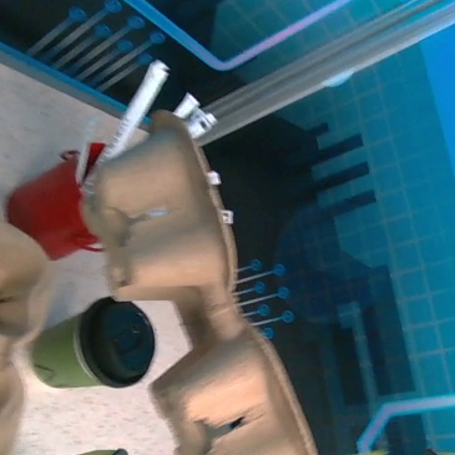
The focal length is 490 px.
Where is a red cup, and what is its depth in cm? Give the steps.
Position in the image: (45, 205)
Opposite edges: (40, 176), (59, 258)
Size in pixels = sqrt((59 - 40)^2 + (258 - 176)^2) = 84 px
Actual size ≈ 9.0 cm
Depth = focal length * actual size / size in pixels = 490 * 9.0 / 84 = 52.5 cm
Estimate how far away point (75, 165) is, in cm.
46.9
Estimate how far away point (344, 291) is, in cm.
69.6
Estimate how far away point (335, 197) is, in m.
0.710
